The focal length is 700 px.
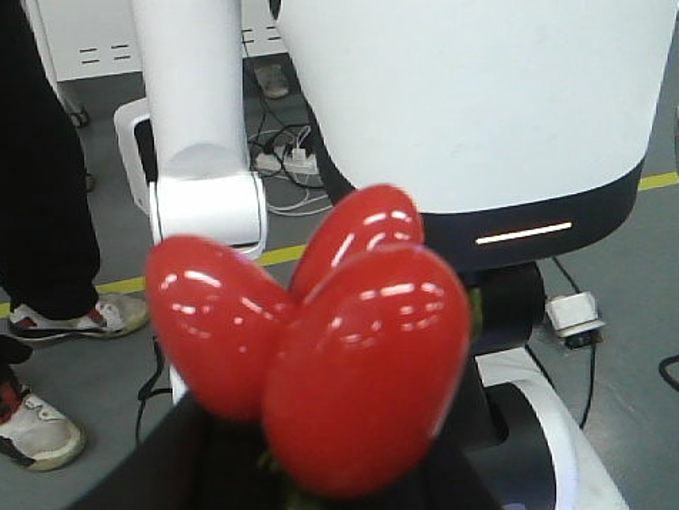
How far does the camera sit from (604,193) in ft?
1.815

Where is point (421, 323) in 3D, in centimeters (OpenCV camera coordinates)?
(0.9, 0.7, 7.7)

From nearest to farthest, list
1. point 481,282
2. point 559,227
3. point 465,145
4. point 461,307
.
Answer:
point 461,307 → point 465,145 → point 559,227 → point 481,282

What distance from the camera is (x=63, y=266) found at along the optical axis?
58.68 inches

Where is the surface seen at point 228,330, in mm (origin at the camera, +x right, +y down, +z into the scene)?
(-14, 10, 91)

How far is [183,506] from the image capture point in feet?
0.273

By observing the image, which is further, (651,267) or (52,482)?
(651,267)

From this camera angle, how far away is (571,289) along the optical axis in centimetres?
178.0

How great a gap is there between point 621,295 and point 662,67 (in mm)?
1325

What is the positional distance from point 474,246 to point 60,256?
3.762 ft

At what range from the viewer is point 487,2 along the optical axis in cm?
44.4

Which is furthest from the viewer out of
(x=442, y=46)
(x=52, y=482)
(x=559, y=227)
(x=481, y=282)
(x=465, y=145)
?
(x=52, y=482)

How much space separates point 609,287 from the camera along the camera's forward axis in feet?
5.808

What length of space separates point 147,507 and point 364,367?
0.096 feet

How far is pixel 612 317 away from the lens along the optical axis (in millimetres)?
1687

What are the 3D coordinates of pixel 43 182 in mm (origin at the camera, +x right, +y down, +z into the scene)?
(-561, -138, 1310)

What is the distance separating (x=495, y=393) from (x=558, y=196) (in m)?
0.465

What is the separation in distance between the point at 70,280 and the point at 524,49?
130.2 centimetres

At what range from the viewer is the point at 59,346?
68.10 inches

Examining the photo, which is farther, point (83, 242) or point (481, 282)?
point (83, 242)

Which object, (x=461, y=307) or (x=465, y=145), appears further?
(x=465, y=145)

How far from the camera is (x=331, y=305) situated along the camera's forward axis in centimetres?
7.9

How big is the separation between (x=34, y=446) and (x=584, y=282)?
131.7cm
